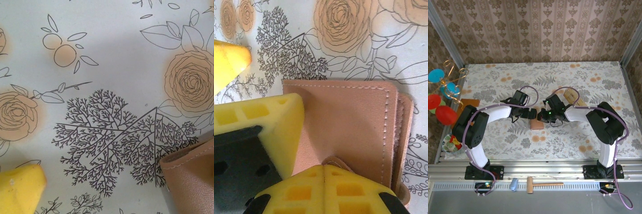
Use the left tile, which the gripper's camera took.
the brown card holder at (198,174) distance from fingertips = 1.5 in.
